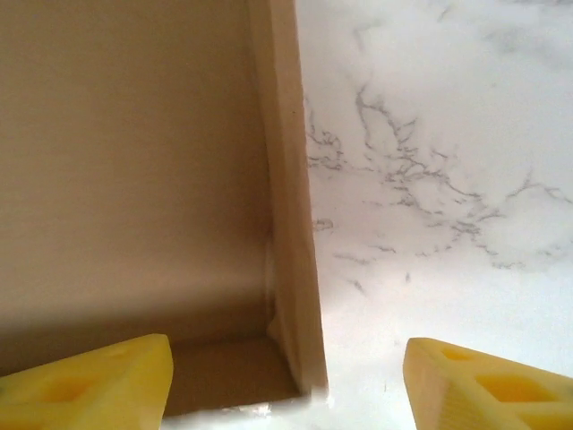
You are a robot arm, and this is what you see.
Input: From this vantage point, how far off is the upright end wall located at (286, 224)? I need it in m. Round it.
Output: About 0.14 m.
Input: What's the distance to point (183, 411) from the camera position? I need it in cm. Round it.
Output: 12 cm or so.
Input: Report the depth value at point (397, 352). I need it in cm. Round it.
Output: Close to 17 cm.
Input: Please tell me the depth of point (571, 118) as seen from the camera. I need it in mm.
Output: Roughly 171 mm from the viewpoint.
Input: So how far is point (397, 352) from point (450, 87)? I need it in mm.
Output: Roughly 126 mm.
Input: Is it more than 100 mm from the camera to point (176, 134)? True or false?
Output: True.
